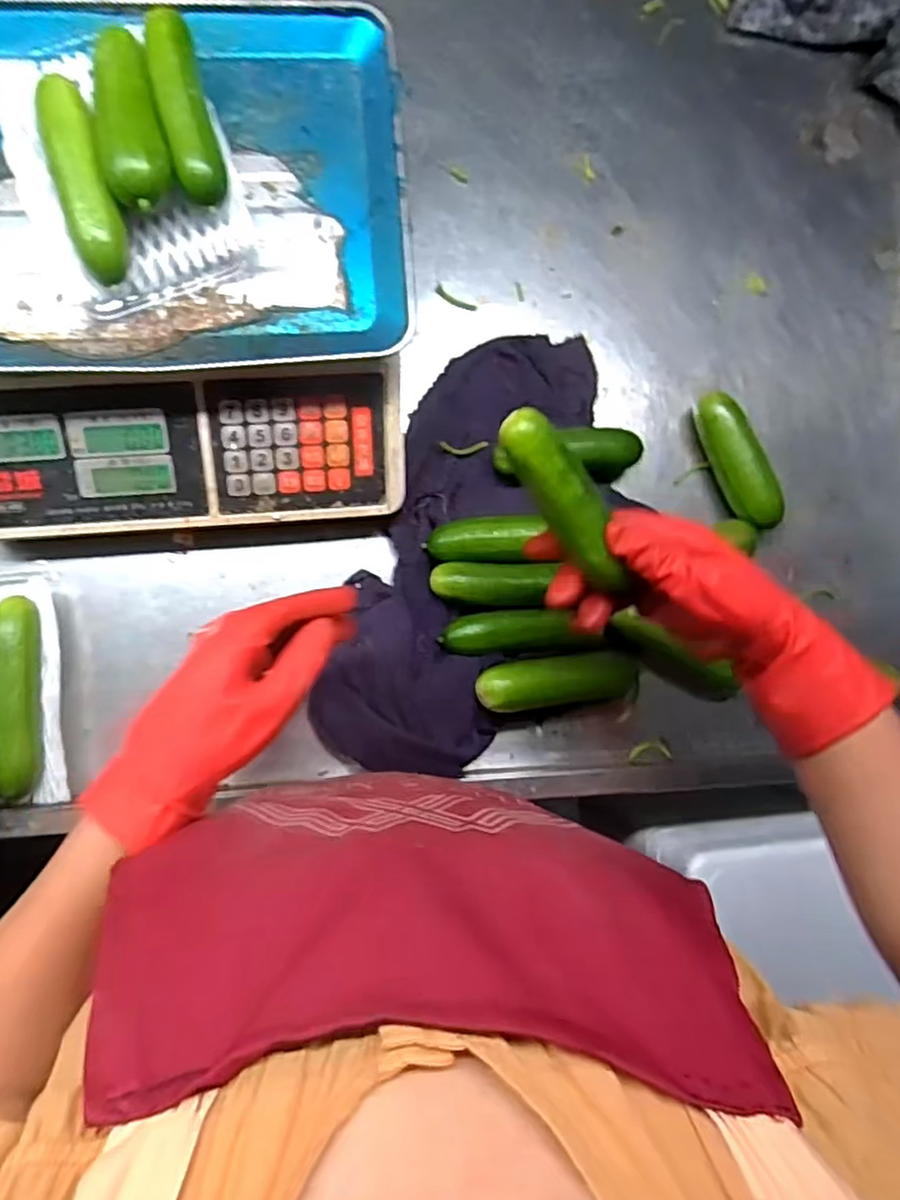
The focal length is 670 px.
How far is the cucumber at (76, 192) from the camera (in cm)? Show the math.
Opposite edges: (48, 73), (114, 285)
True size ≈ 13.0 cm
Size in pixels = √((114 − 48)² + (285 − 73)²) = 222 px
Depth = focal length × true size ÷ size in pixels = 670 × 13.0 ÷ 222 = 39.2 cm
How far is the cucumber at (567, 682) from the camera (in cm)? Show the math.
Opposite edges: (475, 692), (638, 672)
True size ≈ 12.3 cm
Size in pixels = √((638 − 475)² + (692 − 672)²) = 164 px
Depth = focal length × true size ÷ size in pixels = 670 × 12.3 ÷ 164 = 50.2 cm
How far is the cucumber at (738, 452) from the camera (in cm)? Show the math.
Opposite edges: (703, 394), (770, 529)
True size ≈ 12.0 cm
Size in pixels = √((770 − 703)² + (529 − 394)²) = 151 px
Depth = focal length × true size ÷ size in pixels = 670 × 12.0 ÷ 151 = 53.2 cm
